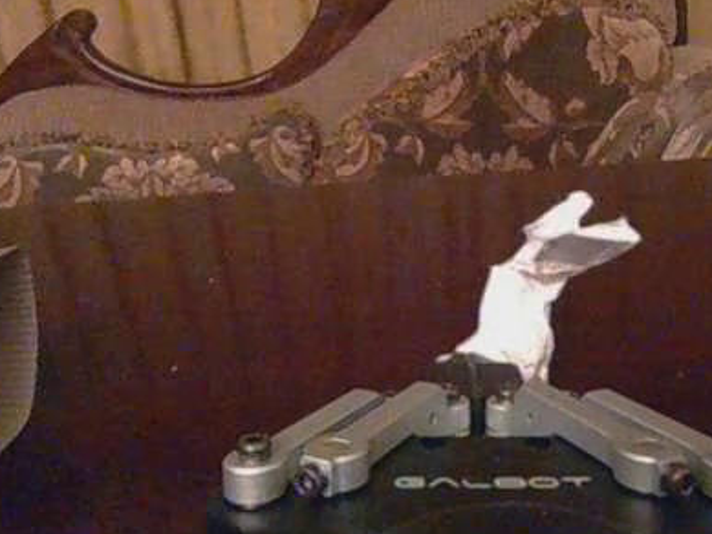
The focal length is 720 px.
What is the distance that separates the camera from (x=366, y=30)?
1.571 metres

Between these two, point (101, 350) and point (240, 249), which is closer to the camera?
point (101, 350)

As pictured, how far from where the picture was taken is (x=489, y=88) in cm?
132.8

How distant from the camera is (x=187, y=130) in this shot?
1624mm

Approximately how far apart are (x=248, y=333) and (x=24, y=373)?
0.285ft

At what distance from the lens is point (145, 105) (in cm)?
163.6

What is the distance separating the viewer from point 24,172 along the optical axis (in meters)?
1.450

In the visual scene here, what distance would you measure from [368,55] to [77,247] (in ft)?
3.966

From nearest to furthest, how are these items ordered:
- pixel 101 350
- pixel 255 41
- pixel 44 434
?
pixel 44 434 → pixel 101 350 → pixel 255 41

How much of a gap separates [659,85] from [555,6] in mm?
249

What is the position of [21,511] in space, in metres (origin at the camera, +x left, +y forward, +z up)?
(0.103, 0.240, -0.075)

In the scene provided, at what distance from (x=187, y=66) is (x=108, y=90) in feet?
1.808

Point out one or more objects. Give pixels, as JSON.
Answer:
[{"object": "crumpled white wrapper", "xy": [542, 284]}]

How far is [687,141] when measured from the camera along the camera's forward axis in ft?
2.986

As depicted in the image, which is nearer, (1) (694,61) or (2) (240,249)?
(2) (240,249)

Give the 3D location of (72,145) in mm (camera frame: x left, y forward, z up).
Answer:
(562, 1479, 245)

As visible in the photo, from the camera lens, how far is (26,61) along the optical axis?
64.68 inches

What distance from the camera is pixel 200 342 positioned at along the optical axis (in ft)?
1.060
